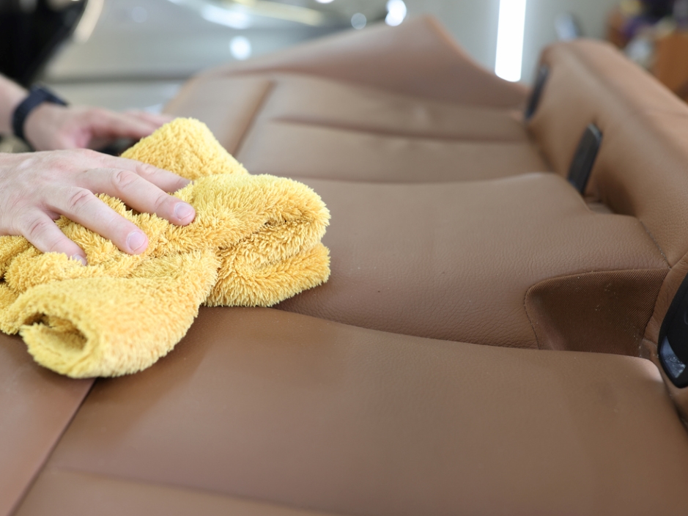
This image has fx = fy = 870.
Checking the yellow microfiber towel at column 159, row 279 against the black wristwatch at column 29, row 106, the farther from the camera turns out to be the black wristwatch.
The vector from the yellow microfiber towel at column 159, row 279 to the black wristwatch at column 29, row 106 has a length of 38.9 cm.
